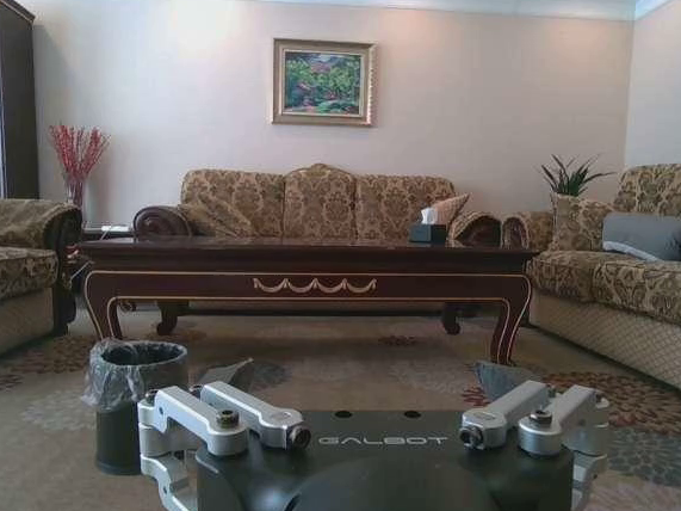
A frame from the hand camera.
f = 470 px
**Which of the spot at 231,248 or the spot at 189,0 is the shorter distance from the camera?
1. the spot at 231,248
2. the spot at 189,0**
1

**Is the spot at 197,312 farther from the camera than the spot at 397,100?
1. Yes
2. No**
2

**Looking at this photo, is the spot at 586,356 or the spot at 517,148 farther from where the picture was taken?
1. the spot at 586,356
2. the spot at 517,148**
2

**Judge whether the spot at 274,264 lies more than 4 m away from the camera.
1. Yes
2. No**
2

**From the spot at 517,148, how far is the spot at 274,264?
1. 2.84 m
2. 4.26 m**
1

